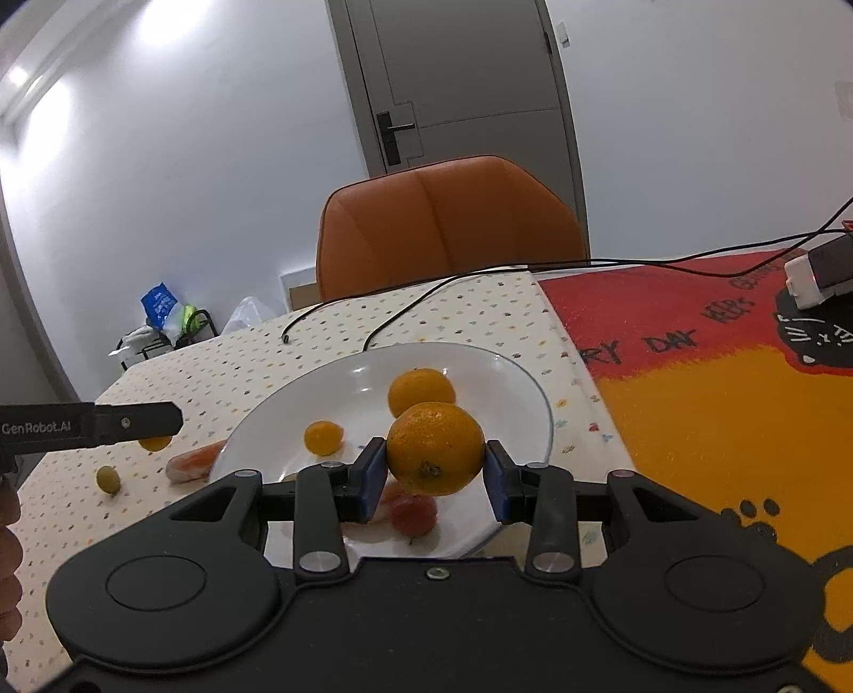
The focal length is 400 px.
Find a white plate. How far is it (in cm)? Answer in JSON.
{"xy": [347, 391], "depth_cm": 30.1}
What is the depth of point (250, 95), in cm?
135.0
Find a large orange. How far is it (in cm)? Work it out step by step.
Position in the image: (436, 441)
Endpoints: (387, 448), (483, 448)
Size in pixels = 483 - 387 = 96 px
Physical size: about 3.2 cm
Depth = focal length * physical size / size in pixels = 400 * 3.2 / 96 = 13.3 cm
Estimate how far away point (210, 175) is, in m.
1.512
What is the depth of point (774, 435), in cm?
18.7
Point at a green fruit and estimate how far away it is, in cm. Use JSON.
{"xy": [107, 477], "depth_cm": 26.2}
